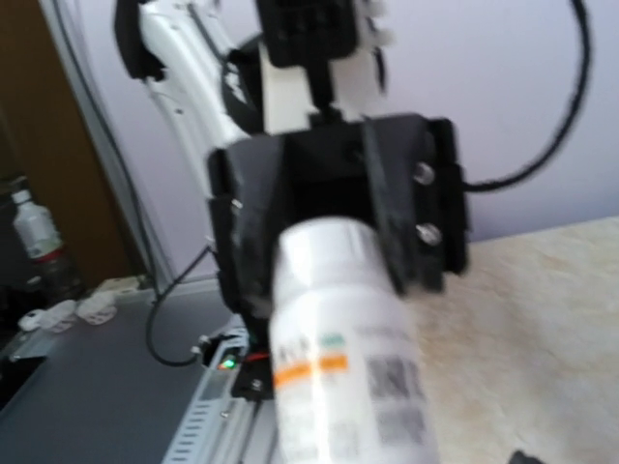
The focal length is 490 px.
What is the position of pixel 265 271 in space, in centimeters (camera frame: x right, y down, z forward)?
(-0.9, 0.9, 11.2)

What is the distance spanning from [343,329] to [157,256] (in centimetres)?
78.3

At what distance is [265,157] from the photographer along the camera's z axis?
0.516 ft

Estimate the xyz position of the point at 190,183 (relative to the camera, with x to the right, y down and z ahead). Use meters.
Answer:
(-0.182, -0.078, 0.772)

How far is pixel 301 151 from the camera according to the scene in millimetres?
183

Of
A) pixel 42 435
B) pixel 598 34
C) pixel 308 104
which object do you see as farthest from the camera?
pixel 598 34

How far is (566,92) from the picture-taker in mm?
622

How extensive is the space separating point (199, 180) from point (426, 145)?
0.360 meters

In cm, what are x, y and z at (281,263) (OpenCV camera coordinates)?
(-0.5, 0.7, 11.4)

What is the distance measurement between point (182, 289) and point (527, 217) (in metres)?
0.569

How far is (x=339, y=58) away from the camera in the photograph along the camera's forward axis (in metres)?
0.175

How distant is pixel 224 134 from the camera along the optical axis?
0.341 m

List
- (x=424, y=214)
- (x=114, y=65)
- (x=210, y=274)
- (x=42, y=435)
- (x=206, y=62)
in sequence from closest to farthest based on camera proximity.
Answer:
1. (x=424, y=214)
2. (x=206, y=62)
3. (x=42, y=435)
4. (x=114, y=65)
5. (x=210, y=274)

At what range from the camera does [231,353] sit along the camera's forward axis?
0.611m

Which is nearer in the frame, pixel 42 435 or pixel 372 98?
pixel 372 98

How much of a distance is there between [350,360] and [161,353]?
61.5 cm

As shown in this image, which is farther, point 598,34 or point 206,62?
point 598,34

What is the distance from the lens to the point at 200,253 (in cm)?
82.9

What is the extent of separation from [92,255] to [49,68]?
22.86 inches

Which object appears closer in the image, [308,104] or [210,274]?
[308,104]

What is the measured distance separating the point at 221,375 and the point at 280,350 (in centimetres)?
49.6

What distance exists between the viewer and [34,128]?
1321 millimetres

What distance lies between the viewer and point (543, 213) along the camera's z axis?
70.3cm
